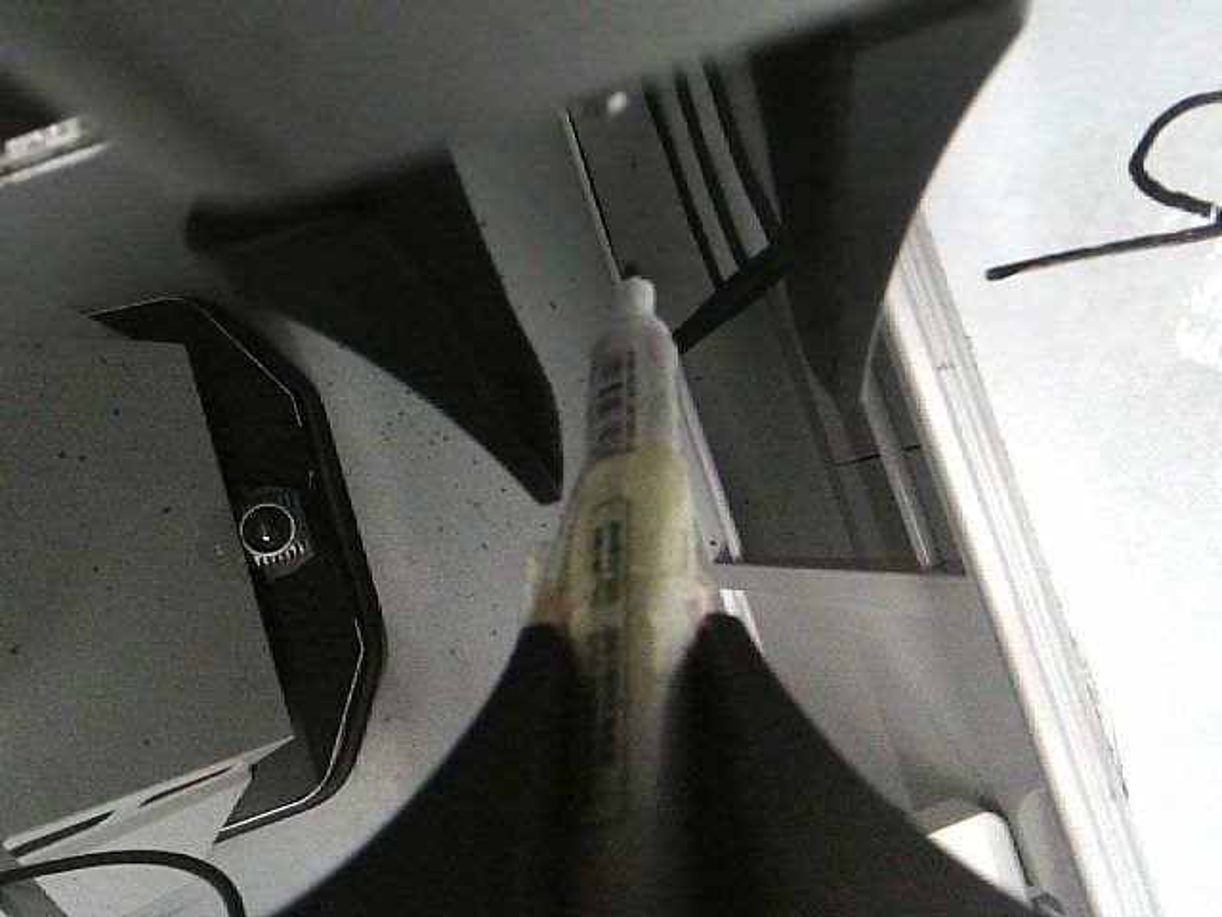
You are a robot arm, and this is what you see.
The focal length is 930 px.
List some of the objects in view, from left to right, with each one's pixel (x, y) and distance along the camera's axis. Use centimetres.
1. black cable: [701, 151]; 47.7 cm
2. black cable: [1146, 182]; 24.5 cm

